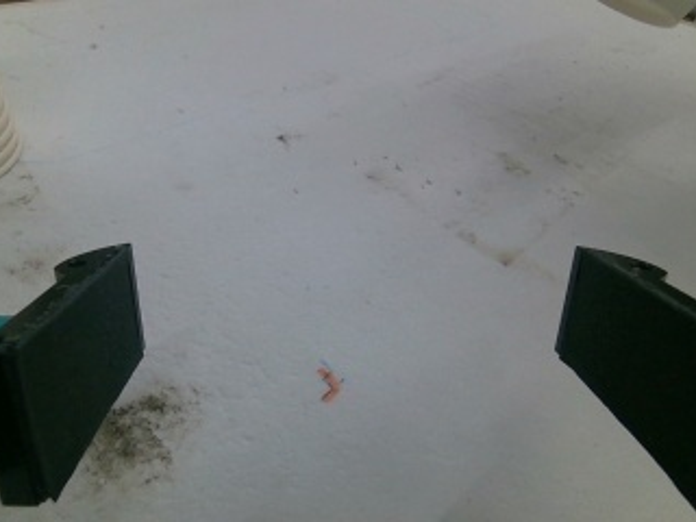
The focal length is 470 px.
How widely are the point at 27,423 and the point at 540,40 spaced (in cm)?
45.6

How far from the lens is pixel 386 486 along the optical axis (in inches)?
4.70

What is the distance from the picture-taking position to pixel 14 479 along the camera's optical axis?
0.060 m

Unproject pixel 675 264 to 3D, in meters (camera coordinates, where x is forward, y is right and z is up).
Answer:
(0.205, 0.134, -0.001)

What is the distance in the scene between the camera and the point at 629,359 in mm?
85

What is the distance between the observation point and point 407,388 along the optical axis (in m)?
0.141

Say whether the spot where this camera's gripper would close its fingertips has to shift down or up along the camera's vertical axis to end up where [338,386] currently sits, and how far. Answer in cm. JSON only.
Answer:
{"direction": "down", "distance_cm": 2.9}

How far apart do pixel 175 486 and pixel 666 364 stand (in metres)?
0.104

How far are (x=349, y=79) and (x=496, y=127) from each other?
9.3 centimetres

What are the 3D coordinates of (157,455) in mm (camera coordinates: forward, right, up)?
(114, -48, -49)

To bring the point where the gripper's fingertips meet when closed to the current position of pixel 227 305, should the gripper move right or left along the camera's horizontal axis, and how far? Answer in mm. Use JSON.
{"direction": "left", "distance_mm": 39}

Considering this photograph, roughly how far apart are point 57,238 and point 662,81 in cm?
42.1

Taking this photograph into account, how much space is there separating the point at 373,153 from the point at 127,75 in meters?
0.148

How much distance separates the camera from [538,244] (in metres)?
0.201

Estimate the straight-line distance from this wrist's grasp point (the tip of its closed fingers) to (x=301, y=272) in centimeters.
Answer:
5.6

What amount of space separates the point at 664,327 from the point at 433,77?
0.270 m

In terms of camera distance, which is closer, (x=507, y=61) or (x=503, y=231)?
(x=503, y=231)

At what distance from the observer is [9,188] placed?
17.4 cm

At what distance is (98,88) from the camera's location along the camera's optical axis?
0.794 feet

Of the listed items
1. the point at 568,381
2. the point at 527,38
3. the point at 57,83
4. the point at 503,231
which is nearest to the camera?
the point at 568,381

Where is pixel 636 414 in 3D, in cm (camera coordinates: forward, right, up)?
(8.3, 4.8, -2.6)

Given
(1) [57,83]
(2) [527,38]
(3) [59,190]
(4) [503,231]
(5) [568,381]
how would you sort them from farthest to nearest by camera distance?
(2) [527,38]
(1) [57,83]
(4) [503,231]
(3) [59,190]
(5) [568,381]

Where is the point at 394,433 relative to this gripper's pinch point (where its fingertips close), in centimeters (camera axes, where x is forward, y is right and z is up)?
(1.6, 1.3, -4.0)

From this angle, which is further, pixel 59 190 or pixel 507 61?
pixel 507 61

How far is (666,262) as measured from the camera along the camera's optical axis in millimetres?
206

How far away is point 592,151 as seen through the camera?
27.0 cm
